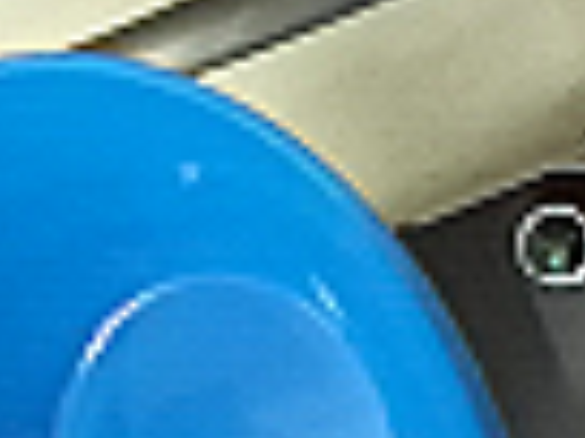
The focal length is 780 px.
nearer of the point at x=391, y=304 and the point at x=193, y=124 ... point at x=391, y=304
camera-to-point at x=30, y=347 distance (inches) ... 8.2
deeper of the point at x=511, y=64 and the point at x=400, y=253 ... point at x=511, y=64
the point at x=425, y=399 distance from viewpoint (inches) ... 5.6
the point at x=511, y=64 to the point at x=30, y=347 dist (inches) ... 27.8
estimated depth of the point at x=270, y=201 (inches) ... 6.3
